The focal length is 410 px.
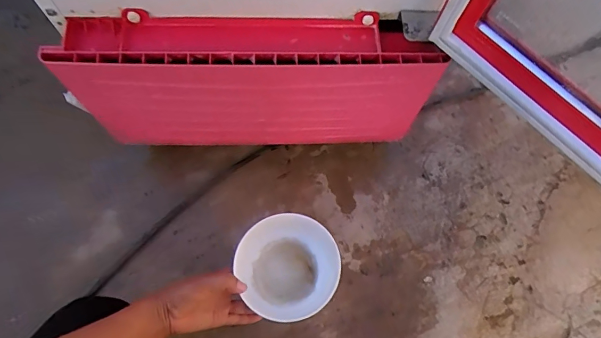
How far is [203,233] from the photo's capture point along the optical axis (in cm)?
78.1

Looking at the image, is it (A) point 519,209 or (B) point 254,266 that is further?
(A) point 519,209

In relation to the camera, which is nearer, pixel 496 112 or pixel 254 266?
pixel 254 266

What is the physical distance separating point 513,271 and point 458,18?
52.9 cm

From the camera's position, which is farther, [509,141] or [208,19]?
[509,141]

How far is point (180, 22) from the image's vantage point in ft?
1.817

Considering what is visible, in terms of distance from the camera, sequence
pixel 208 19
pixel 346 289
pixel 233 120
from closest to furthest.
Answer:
pixel 208 19 < pixel 233 120 < pixel 346 289

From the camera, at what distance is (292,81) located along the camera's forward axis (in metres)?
0.572

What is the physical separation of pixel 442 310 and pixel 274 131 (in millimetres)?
449

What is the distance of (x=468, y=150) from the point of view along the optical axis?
86.0 centimetres

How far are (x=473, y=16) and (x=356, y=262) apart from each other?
18.71 inches

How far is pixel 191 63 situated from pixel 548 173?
0.744 meters

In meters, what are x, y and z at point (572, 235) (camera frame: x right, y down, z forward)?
(0.545, 0.132, 0.803)

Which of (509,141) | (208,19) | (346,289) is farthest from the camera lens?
(509,141)

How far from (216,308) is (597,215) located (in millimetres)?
771

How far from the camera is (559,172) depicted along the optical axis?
2.798 feet

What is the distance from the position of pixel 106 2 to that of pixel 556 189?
2.841ft

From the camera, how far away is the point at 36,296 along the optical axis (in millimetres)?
714

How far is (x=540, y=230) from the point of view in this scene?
806 mm

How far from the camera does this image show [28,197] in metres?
0.803

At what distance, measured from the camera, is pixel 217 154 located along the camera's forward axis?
837 millimetres

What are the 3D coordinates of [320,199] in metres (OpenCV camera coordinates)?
(0.040, 0.059, 0.805)

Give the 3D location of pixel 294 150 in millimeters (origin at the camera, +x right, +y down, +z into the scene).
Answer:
(-13, -37, 844)
